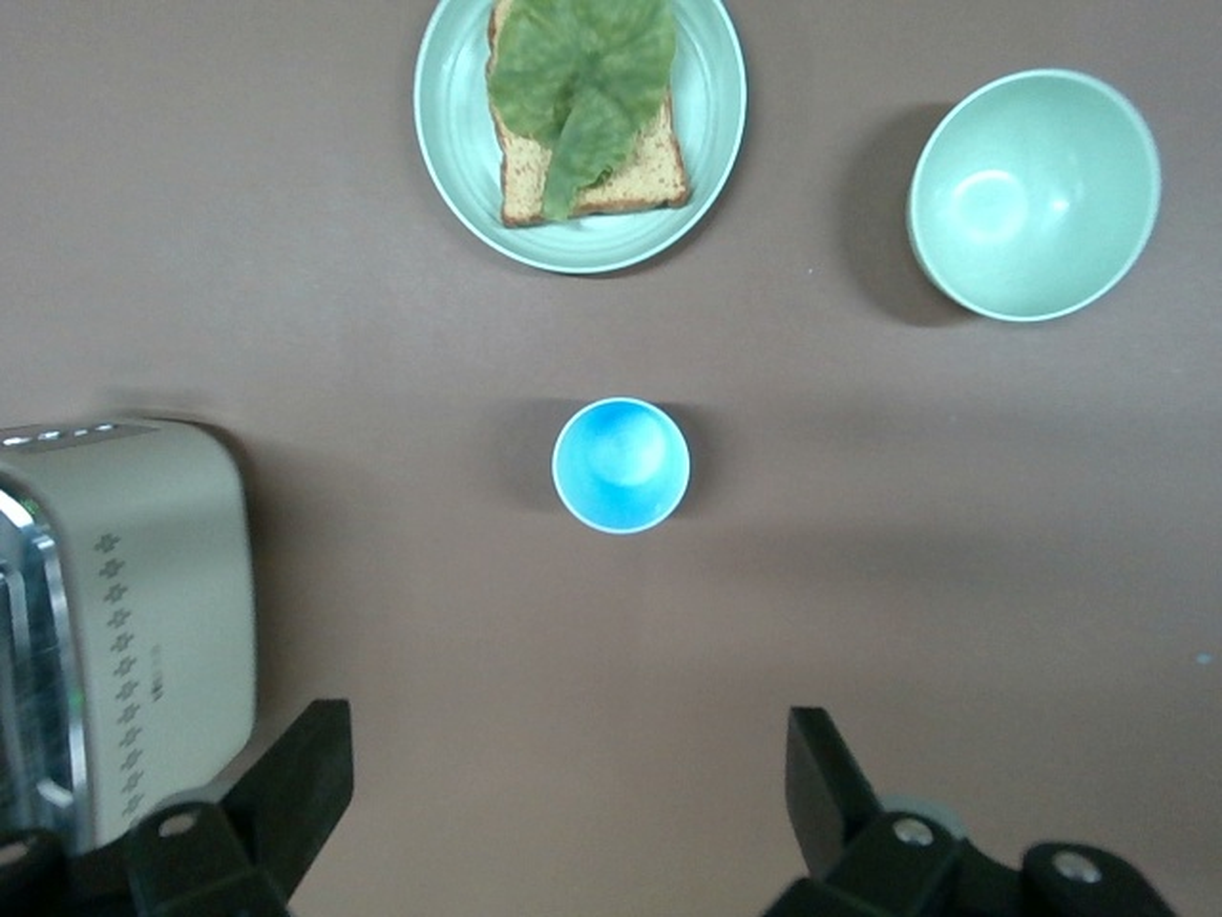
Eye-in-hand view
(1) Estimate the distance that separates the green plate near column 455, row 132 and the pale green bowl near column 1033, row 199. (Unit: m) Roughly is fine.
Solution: Around 0.36 meters.
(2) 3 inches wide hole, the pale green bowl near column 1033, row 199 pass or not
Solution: Nope.
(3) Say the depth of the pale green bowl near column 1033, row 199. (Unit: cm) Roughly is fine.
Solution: I'd estimate 45 centimeters.
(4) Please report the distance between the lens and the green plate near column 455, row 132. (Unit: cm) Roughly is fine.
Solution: Roughly 46 centimeters from the viewpoint.
